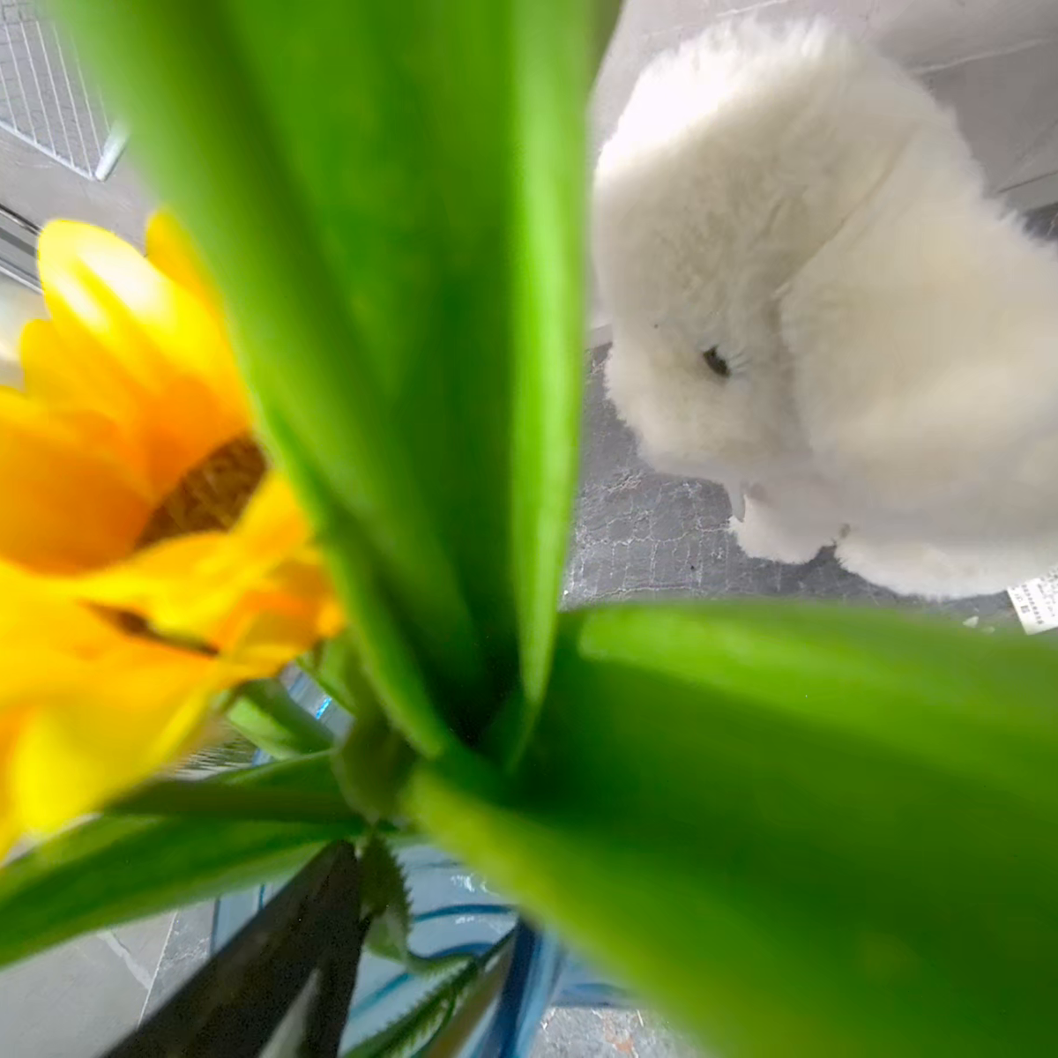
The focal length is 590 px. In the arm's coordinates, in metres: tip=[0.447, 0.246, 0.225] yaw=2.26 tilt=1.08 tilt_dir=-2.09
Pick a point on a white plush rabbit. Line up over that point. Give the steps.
White plush rabbit: at (866, 358)
Where the gripper would land: (613, 867)
Gap right in the picture ≈ 0.052 m
Gap up in the picture ≈ 0.093 m
Picture right, in the arm's axes = (cos(yaw), sin(yaw)) = (cos(2.26), sin(2.26)) = (-0.636, 0.772)
Picture up, in the arm's axes = (-sin(yaw), cos(yaw)) = (-0.772, -0.636)
Move = gap right × picture right + gap up × picture up = 0.052 × (-0.636, 0.772) + 0.093 × (-0.772, -0.636) = (-0.105, -0.019) m
Goal = tip + move = (0.447, 0.246) + (-0.105, -0.019) = (0.342, 0.227) m
Length of the move = √((-0.105)² + (-0.019)²) = 0.107 m
Lined up before the move (within 0.02 m)? 0.107 ≥ 0.02, so no
